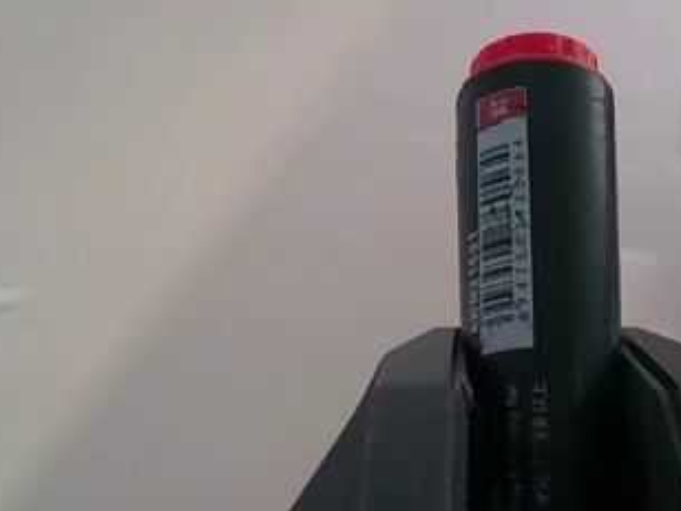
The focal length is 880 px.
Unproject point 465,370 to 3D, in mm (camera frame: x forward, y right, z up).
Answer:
(87, 13, -12)

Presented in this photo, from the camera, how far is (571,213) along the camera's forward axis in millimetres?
90

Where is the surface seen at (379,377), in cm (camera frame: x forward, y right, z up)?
(8.1, 0.4, -1.1)

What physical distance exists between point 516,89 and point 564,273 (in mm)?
22

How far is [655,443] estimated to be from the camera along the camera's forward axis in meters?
0.071

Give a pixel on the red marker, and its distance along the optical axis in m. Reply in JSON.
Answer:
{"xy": [533, 215], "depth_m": 0.090}

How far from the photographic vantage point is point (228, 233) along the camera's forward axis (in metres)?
0.431

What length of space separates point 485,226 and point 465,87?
0.062 ft

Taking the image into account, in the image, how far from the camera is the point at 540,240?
0.292 feet

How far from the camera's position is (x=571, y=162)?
9.2 centimetres

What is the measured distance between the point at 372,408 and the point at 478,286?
0.023 m

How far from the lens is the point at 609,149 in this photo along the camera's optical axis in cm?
9.7

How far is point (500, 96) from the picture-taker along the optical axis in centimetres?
9.6

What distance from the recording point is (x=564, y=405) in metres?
0.081

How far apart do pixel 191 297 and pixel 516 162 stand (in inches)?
12.59
